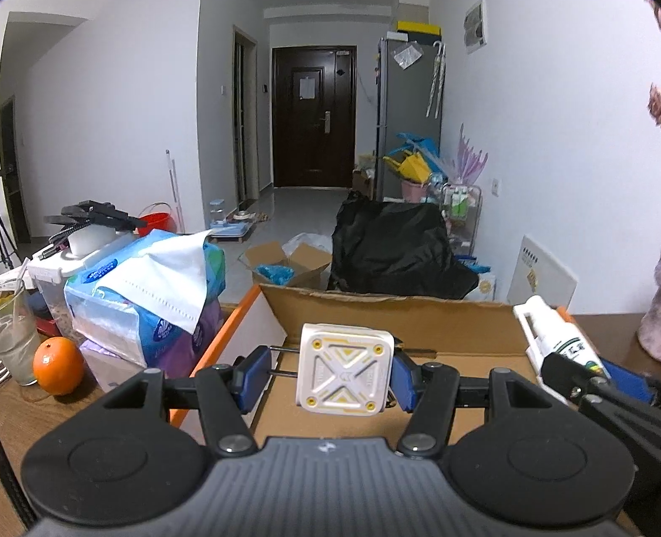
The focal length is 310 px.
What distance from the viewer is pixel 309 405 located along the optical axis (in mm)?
125

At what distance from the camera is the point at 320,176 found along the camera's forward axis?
171.53 inches

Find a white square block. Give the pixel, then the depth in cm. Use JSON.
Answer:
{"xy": [345, 370], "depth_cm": 12.4}

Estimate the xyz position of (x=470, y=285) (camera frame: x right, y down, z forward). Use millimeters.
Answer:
(485, 59, 1015)

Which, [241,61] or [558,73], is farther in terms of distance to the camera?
[241,61]

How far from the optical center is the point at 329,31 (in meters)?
3.380

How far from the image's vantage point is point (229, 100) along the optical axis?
267.0cm

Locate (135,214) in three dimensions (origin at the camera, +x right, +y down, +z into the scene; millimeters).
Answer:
(-1726, -490, 2377)

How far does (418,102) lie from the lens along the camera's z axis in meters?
2.342

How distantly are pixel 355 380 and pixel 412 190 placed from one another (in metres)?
2.384

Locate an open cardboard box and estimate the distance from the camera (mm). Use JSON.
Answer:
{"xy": [393, 318], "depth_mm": 300}

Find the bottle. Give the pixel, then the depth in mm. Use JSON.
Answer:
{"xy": [553, 343], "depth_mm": 140}

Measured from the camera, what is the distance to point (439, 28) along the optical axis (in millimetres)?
2080

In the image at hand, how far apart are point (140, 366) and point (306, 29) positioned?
461.2cm

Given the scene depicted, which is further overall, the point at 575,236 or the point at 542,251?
the point at 542,251

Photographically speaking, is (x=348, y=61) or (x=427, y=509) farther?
(x=348, y=61)

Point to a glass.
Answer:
(13,335)

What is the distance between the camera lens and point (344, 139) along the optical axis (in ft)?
13.486

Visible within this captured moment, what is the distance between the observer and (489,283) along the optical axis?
1.429m

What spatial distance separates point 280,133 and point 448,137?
8.652 feet

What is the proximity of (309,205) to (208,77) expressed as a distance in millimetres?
1857
